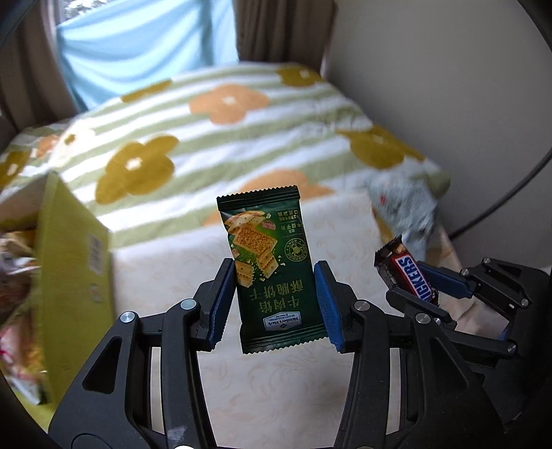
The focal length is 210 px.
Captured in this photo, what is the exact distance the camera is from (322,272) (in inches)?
4.24

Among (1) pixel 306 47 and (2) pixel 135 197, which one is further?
(1) pixel 306 47

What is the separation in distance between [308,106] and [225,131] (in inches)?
12.91

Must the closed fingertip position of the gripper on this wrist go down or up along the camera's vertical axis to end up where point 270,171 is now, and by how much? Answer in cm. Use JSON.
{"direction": "up", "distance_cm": 12.8}

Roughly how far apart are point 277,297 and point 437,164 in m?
0.803

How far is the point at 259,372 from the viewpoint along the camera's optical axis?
159 mm

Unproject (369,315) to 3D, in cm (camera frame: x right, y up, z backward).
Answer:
(3.7, -4.1, -7.1)

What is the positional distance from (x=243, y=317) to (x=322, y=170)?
42.2 centimetres

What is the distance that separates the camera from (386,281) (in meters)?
0.143

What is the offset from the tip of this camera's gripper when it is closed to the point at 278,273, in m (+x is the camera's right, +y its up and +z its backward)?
(0.002, 0.000, 0.015)

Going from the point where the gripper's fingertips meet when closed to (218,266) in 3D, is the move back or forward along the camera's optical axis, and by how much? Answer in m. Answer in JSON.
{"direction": "forward", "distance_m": 0.085}

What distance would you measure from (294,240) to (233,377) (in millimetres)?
153

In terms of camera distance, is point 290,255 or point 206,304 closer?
point 206,304

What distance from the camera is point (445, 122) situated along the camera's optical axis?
510 millimetres

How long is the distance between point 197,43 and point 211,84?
507 mm

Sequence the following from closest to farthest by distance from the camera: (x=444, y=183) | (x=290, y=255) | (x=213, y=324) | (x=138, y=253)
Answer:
1. (x=213, y=324)
2. (x=290, y=255)
3. (x=138, y=253)
4. (x=444, y=183)

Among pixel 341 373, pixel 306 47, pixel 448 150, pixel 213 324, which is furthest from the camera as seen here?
pixel 306 47

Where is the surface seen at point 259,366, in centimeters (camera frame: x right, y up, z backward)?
(-1.5, -14.8, -16.3)

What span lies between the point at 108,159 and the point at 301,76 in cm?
87.2

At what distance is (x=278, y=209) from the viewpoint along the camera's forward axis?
130 millimetres

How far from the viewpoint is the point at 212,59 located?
1025mm

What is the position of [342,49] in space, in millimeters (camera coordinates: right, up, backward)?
(352, 851, -839)

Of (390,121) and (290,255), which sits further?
(390,121)

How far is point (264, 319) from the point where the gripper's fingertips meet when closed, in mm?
35

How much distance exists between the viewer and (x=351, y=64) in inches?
33.13

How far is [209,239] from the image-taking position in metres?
0.231

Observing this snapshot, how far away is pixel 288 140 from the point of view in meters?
0.608
